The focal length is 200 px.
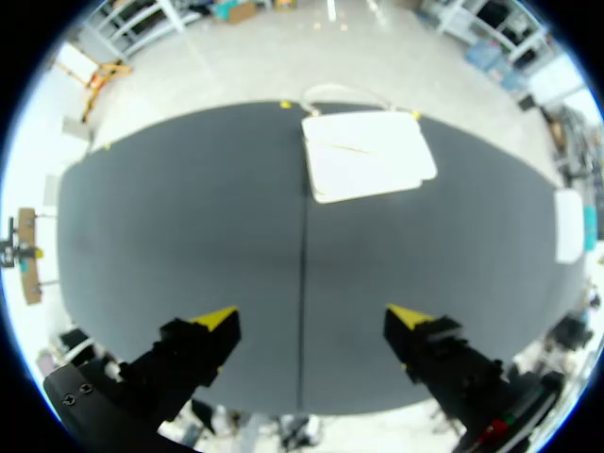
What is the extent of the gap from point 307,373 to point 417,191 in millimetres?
401

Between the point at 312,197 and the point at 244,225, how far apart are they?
0.122 metres

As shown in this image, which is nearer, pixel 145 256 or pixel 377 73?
pixel 145 256

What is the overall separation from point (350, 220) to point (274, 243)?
0.130 meters

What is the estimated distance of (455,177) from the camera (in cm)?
32.6

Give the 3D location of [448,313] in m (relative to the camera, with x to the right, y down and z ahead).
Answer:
(0.288, 0.165, 0.324)

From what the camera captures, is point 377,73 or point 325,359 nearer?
point 325,359

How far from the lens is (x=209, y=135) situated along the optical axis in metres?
0.324

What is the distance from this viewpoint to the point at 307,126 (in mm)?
268

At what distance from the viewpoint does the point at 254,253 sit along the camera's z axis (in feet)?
1.060

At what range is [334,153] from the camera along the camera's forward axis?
264 millimetres

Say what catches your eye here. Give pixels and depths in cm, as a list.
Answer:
- bag (367, 155): 26.5 cm

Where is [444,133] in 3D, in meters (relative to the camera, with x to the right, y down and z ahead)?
(0.293, -0.221, 0.326)

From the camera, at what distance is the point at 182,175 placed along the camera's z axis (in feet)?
1.061

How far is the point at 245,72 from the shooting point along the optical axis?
106.5 centimetres

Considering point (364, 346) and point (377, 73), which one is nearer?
point (364, 346)

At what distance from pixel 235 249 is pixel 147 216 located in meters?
0.228

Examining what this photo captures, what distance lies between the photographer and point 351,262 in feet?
1.062
